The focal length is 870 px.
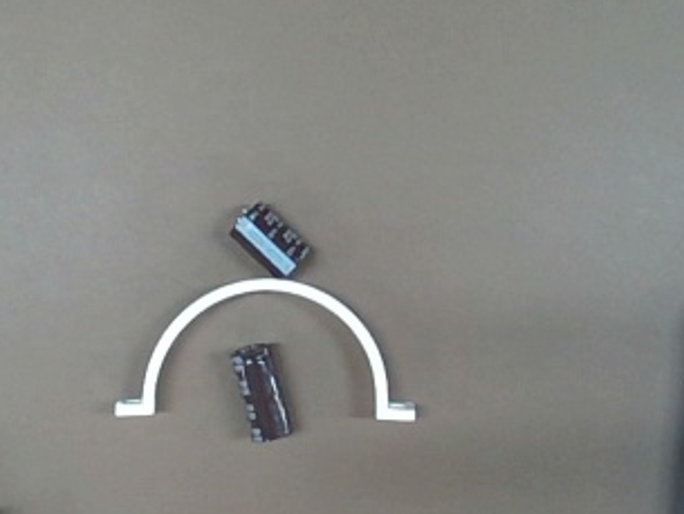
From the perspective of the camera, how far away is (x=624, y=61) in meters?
0.610

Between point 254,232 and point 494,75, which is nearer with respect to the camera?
point 254,232

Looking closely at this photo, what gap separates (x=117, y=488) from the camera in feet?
1.890

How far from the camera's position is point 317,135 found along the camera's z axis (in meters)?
0.590

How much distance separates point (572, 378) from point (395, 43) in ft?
0.833

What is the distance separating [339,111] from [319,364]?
16.9 centimetres

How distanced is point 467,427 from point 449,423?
0.042 feet

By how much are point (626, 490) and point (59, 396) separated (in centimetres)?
39.7

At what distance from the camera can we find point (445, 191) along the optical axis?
1.964 ft

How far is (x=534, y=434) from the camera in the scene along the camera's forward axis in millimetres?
604

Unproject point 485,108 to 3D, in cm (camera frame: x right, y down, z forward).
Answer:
(9.3, -9.6, 60.1)

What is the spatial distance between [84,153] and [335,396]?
234 mm

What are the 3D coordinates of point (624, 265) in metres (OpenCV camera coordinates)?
(0.189, 0.008, 0.610)

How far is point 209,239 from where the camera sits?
1.913 feet

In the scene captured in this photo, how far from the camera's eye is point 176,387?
581 millimetres

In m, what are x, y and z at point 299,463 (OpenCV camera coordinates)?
(-0.030, 0.142, 0.589)

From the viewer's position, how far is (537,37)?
60.4 cm

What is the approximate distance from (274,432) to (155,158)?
19.8cm

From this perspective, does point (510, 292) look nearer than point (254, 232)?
No

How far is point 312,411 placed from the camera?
1.935 feet
